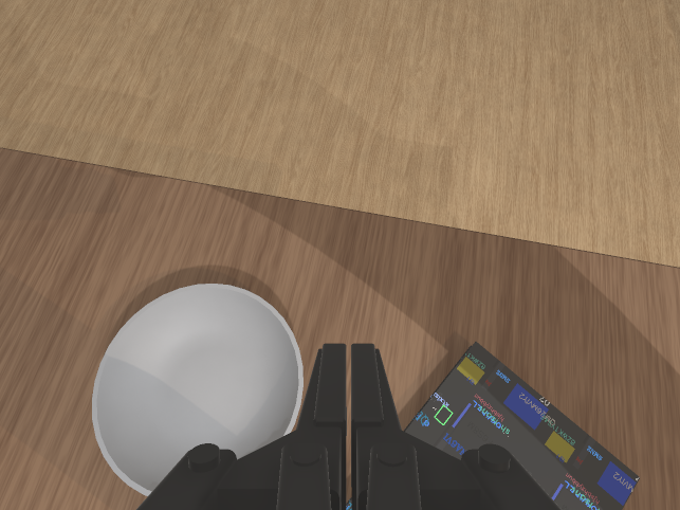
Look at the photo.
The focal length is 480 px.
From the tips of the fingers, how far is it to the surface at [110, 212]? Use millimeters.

330 millimeters

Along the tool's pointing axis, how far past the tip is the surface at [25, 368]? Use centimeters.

19.8 centimeters

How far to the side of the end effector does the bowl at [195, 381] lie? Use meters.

0.103 meters left

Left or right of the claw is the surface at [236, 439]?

Left

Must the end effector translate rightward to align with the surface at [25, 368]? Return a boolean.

False

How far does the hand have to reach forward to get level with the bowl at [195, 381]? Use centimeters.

19.1 centimeters

